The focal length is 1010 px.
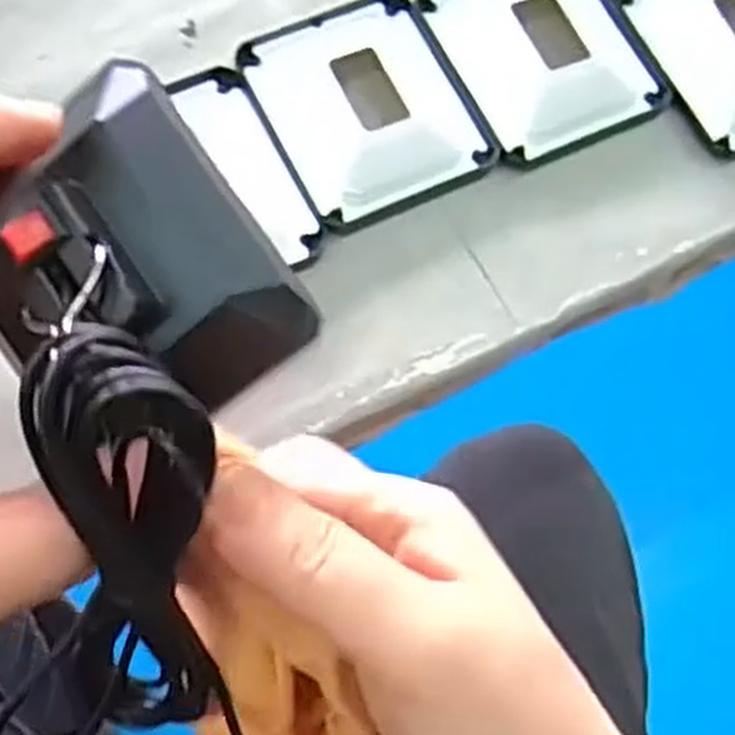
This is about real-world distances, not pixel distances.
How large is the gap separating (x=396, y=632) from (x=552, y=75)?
22.3 centimetres

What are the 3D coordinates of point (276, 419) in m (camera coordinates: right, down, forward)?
(-0.028, 0.016, 0.313)

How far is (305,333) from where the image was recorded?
0.219m

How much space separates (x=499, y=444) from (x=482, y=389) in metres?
0.791

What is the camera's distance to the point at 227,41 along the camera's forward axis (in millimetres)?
365

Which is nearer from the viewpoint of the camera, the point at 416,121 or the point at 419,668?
the point at 419,668

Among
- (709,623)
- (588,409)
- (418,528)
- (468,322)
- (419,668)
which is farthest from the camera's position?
(588,409)

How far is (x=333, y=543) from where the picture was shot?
7.99 inches

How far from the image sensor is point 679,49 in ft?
1.190

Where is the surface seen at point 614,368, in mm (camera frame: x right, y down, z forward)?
(324, 2, 1321)

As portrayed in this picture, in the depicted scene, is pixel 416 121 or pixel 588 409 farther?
pixel 588 409

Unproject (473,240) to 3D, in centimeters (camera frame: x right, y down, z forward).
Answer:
(3.6, -4.3, 34.2)

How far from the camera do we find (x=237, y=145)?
13.50 inches

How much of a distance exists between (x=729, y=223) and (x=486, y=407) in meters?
1.002

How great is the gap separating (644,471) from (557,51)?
3.329 feet

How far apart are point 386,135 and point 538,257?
66mm

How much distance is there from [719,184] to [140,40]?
21.2cm

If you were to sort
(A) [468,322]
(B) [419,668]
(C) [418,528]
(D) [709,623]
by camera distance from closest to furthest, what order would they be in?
(B) [419,668], (C) [418,528], (A) [468,322], (D) [709,623]

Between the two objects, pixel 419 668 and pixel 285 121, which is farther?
pixel 285 121

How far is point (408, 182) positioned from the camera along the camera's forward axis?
341mm

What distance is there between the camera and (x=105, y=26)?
0.363m

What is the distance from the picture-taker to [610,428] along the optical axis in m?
1.317

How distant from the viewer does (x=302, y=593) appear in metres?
0.197
